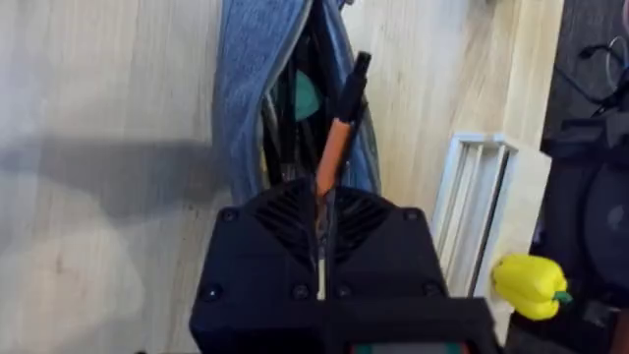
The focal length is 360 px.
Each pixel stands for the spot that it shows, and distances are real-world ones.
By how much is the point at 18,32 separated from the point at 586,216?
1235 mm

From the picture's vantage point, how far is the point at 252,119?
226 millimetres

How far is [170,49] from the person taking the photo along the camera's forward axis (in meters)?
0.266

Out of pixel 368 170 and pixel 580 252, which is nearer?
pixel 368 170

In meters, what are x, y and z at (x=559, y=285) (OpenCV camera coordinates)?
(0.230, 0.108, 0.342)

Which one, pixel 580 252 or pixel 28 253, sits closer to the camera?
pixel 28 253

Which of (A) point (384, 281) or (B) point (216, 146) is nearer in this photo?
(A) point (384, 281)

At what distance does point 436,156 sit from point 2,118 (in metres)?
0.371

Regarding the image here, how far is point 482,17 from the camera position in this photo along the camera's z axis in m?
0.415

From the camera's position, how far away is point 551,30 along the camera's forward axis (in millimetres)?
481

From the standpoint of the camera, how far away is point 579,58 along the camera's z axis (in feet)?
6.490

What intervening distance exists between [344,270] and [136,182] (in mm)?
198

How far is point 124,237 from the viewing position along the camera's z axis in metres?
0.260

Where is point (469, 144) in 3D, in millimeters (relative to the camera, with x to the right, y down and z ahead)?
(165, -31, 394)

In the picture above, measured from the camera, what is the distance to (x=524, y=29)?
45.3cm

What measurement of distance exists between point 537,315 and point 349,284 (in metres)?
0.310

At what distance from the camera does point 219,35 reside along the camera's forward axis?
11.05 inches

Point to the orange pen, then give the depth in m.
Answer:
[332, 156], 0.199 m
